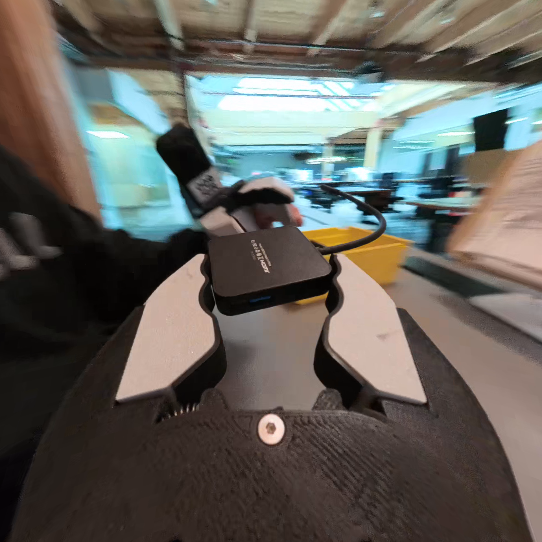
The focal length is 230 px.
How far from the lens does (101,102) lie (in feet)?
13.699

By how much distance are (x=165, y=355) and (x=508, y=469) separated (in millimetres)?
87

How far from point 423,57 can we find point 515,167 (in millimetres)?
6644

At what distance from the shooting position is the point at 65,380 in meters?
0.248

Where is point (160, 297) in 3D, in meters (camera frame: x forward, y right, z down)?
(0.093, -0.045, 0.011)

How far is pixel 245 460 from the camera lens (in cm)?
4.5

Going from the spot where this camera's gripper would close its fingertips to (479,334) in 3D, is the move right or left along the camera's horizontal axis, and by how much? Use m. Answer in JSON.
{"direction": "right", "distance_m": 0.335}

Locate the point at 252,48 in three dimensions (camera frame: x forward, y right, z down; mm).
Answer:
(4155, -338, -4073)

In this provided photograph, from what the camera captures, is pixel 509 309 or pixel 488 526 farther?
pixel 509 309

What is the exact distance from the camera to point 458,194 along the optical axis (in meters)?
2.875

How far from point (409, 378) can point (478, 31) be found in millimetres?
7205

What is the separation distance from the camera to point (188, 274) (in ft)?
0.352

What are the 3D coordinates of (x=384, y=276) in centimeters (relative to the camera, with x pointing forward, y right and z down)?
(52.5, 26.2, 1.2)

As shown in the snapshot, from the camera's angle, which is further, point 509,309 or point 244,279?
point 509,309

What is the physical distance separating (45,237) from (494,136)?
88.86 inches

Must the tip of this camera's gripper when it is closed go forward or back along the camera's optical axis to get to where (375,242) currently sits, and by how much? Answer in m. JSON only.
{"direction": "forward", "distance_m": 0.450}

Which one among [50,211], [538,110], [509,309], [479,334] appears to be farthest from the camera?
[538,110]

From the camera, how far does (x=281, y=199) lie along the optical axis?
0.614 feet

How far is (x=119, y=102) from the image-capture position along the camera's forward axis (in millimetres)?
4234

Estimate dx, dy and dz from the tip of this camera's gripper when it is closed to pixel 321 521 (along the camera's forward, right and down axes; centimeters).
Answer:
(-10.6, 0.8, 5.0)

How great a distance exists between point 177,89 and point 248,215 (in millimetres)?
6353

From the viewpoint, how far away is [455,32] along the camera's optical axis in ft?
13.247

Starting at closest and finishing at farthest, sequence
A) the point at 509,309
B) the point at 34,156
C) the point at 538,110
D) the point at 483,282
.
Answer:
1. the point at 509,309
2. the point at 483,282
3. the point at 34,156
4. the point at 538,110

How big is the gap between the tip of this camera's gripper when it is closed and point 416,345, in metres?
0.091

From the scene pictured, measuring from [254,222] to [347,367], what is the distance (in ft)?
0.706

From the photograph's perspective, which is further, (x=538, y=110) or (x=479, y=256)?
(x=538, y=110)

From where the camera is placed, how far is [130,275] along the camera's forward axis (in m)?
0.372
